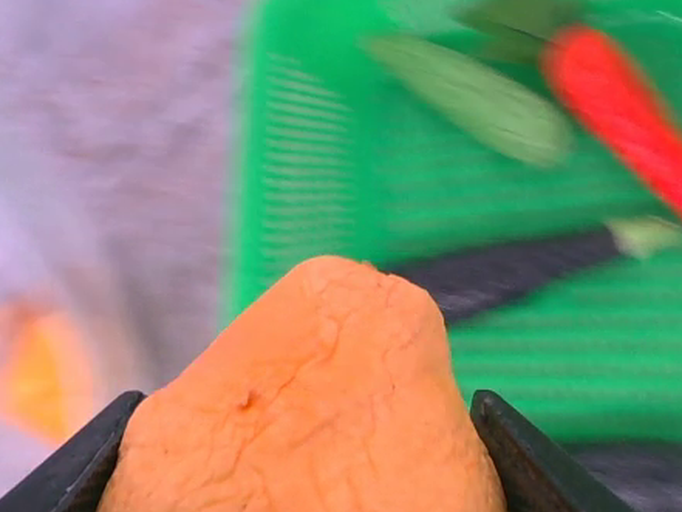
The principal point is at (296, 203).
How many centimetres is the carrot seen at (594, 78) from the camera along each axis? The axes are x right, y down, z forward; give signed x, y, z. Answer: (14.9, -6.3, 30.0)
